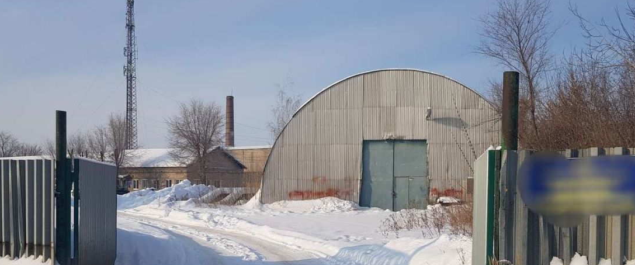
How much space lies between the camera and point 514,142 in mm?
7883

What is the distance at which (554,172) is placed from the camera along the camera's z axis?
24.5 feet

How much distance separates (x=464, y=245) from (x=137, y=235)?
25.8 feet

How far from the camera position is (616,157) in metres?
7.12

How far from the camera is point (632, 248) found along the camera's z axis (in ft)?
23.5

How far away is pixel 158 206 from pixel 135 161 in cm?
4314

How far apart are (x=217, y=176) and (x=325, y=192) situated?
34739 millimetres

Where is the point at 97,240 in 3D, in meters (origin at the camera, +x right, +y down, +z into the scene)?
(-3.88, 1.90, 11.02)

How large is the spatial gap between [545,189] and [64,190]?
22.3ft

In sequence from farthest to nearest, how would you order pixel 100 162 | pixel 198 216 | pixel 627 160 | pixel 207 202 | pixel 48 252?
1. pixel 207 202
2. pixel 198 216
3. pixel 100 162
4. pixel 48 252
5. pixel 627 160

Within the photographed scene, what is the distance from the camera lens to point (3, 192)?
31.6 feet

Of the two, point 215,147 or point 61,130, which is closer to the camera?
point 61,130

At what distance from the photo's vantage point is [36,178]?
9.41 metres

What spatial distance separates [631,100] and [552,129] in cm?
273

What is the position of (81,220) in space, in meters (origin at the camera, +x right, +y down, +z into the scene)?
(-3.71, 1.39, 9.80)

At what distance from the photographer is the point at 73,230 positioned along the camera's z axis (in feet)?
31.8

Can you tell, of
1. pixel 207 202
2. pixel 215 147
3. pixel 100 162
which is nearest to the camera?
pixel 100 162

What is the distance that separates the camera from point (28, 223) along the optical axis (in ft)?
30.8

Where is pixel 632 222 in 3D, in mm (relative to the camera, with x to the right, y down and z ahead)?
(3575, 1022, 7146)

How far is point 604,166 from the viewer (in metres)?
7.17

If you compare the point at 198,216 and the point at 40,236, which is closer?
the point at 40,236

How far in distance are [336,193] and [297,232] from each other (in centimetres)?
1082

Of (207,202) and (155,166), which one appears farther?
(155,166)
